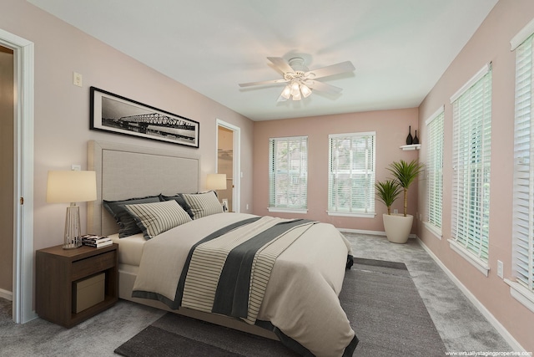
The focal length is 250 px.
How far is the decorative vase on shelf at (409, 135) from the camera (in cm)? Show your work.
Edges: (409, 125), (408, 145)
Actual span ≈ 38.9 cm
Apparent span = √((409 − 408)² + (145 − 125)²) = 20 px
Depth = focal length × actual span / apparent span = 250 × 38.9 / 20 = 486.2 cm
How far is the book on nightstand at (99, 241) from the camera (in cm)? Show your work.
Edges: (81, 239), (112, 243)
Actual span ≈ 28.7 cm
Apparent span = √((112 − 81)² + (243 − 239)²) = 31 px
Depth = focal length × actual span / apparent span = 250 × 28.7 / 31 = 231.5 cm
